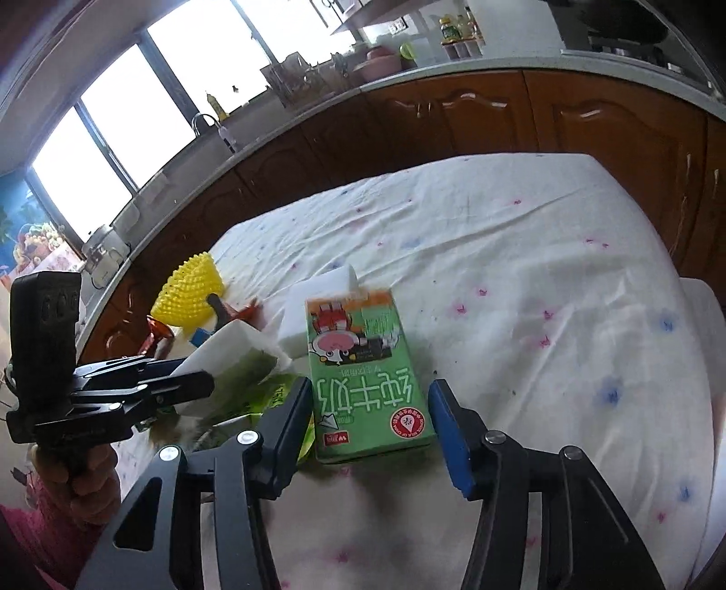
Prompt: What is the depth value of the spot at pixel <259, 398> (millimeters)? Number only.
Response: 175

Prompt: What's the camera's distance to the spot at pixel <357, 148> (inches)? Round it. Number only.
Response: 48

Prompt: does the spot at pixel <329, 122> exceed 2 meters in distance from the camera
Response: no

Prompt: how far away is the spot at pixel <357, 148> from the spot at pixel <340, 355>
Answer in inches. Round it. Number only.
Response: 53

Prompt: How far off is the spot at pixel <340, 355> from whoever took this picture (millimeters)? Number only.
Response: 128

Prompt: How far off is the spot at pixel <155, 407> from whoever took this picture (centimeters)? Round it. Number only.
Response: 13

